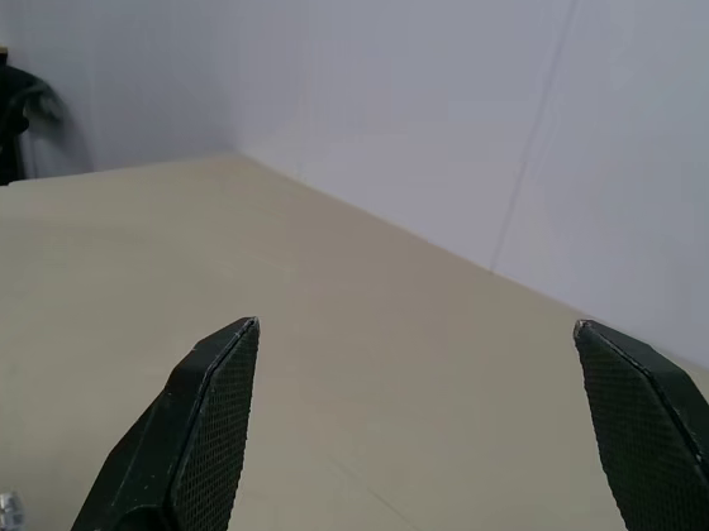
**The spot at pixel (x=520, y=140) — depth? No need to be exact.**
23 in.

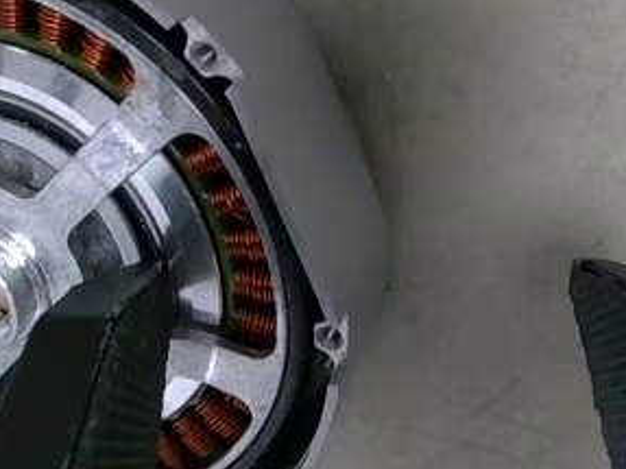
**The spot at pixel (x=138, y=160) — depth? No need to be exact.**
4 in.

